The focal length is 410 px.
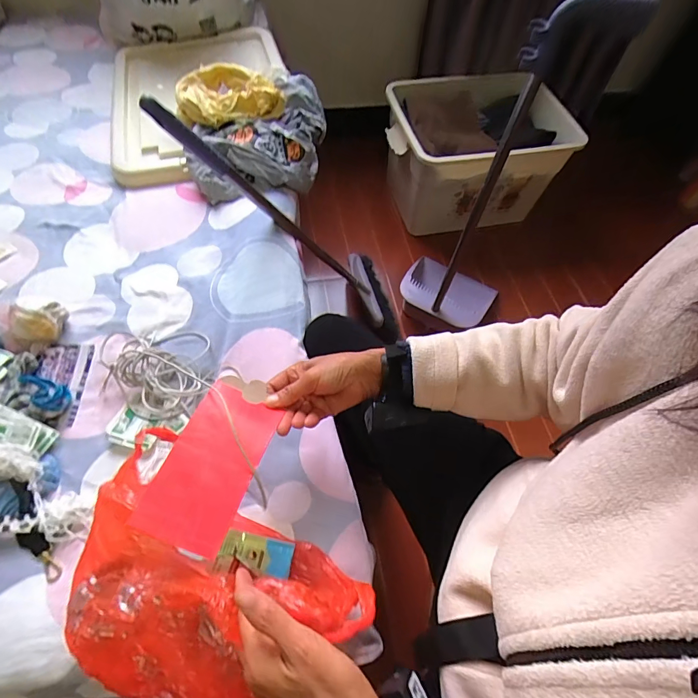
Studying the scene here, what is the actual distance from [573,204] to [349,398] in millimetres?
1316

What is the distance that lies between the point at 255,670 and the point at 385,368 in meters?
0.277

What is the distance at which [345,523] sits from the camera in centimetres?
49.2

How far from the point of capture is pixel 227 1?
2.927ft

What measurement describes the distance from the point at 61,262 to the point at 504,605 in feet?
2.493

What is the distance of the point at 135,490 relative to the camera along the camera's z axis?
0.417m

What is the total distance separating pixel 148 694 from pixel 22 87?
3.618 feet

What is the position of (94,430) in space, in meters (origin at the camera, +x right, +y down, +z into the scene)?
(-0.339, 0.109, 0.541)

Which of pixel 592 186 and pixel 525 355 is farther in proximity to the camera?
pixel 592 186

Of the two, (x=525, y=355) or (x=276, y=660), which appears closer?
(x=276, y=660)

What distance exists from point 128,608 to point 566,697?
351 mm

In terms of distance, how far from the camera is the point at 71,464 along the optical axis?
1.678 ft

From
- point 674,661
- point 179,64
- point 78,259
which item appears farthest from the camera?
point 179,64

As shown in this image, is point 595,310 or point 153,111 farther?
point 153,111

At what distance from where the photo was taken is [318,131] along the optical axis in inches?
31.50

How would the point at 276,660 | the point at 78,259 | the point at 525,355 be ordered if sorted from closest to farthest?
the point at 276,660 < the point at 525,355 < the point at 78,259

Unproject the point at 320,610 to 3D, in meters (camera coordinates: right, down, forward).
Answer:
(-0.023, 0.216, 0.336)

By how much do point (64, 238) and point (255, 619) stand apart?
681mm

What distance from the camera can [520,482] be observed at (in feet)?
1.323

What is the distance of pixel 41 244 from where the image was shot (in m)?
0.668

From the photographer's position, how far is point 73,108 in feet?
2.732

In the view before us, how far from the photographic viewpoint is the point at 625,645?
15.4 centimetres

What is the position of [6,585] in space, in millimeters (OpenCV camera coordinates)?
(-374, 259, 443)
